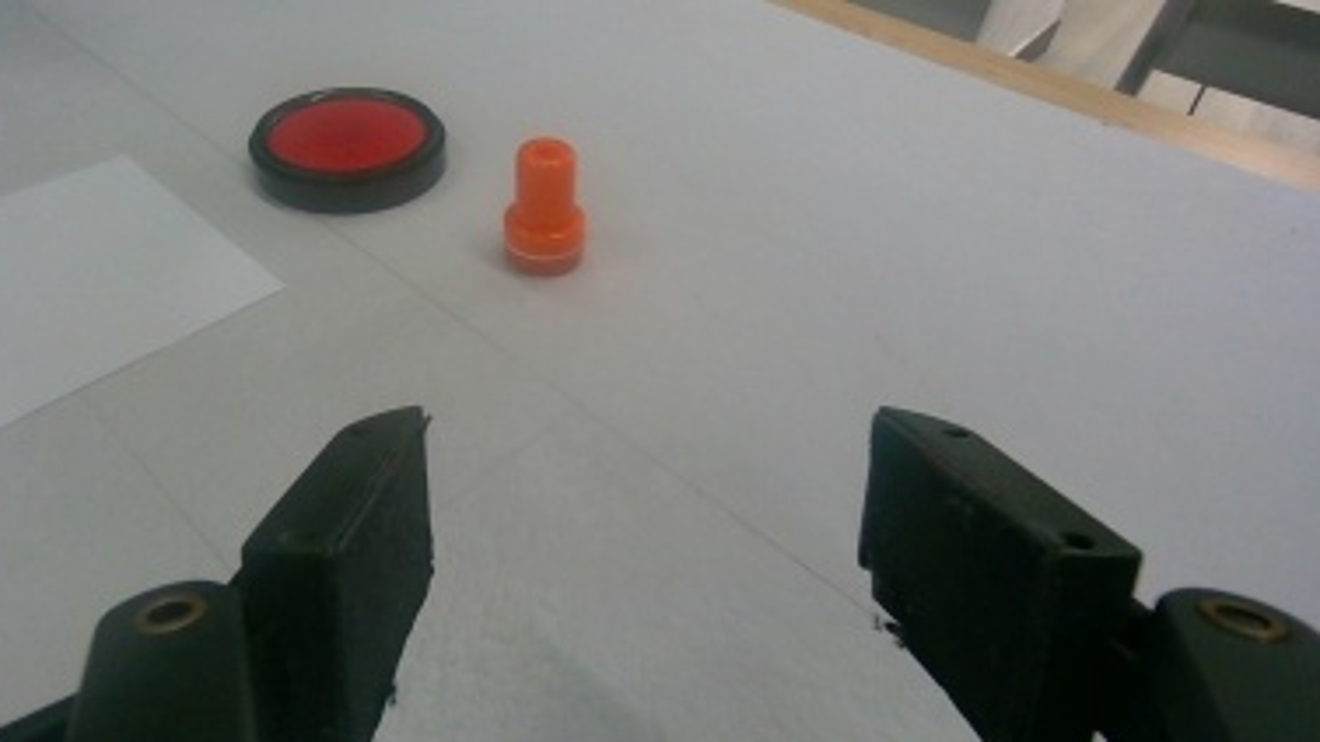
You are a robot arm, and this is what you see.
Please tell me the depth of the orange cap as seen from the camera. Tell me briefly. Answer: Looks like 23.2 cm.
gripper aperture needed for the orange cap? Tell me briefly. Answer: Maybe 1.9 cm.
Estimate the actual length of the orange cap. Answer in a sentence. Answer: My estimate is 4.1 cm.
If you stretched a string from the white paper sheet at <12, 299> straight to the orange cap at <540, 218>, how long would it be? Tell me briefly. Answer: Roughly 15.9 cm.
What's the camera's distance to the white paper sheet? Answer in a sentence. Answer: It's about 22.4 cm away.
